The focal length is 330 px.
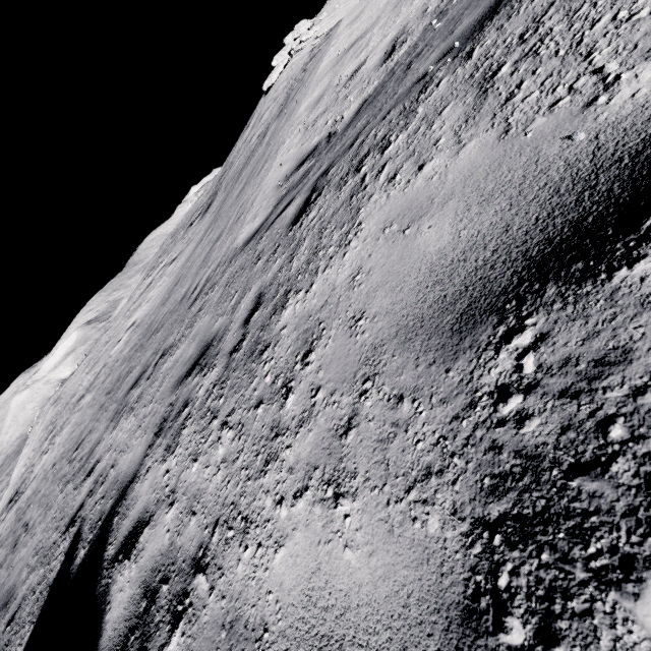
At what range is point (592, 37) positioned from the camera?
1.42m

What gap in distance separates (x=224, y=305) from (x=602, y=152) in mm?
4130

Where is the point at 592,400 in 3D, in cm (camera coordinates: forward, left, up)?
(82, -68, -19)

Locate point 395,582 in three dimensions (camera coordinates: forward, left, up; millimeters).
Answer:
(988, -211, -779)

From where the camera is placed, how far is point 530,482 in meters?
0.84

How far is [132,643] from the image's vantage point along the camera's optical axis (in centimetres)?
197

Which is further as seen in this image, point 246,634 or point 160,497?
point 160,497

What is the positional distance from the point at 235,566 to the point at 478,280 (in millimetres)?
1757

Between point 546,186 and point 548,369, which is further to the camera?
point 546,186

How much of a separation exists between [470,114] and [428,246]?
932 mm

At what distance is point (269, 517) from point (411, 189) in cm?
199

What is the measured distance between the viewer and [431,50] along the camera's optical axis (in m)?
3.44

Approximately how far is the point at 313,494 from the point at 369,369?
60 cm

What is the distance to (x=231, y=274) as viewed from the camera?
523cm

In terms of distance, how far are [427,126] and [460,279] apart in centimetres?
147

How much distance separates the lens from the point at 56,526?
223 inches

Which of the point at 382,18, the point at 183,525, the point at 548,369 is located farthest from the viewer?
the point at 382,18

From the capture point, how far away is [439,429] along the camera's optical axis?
3.64ft

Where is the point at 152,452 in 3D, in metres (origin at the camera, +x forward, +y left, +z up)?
(3.74, 1.99, -1.45)

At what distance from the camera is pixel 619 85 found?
47.0 inches

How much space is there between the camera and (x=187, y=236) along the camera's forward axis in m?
20.9

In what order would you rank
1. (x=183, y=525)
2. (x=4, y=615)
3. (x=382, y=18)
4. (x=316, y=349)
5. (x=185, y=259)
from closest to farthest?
(x=316, y=349) < (x=183, y=525) < (x=4, y=615) < (x=382, y=18) < (x=185, y=259)

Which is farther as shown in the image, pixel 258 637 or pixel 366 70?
pixel 366 70
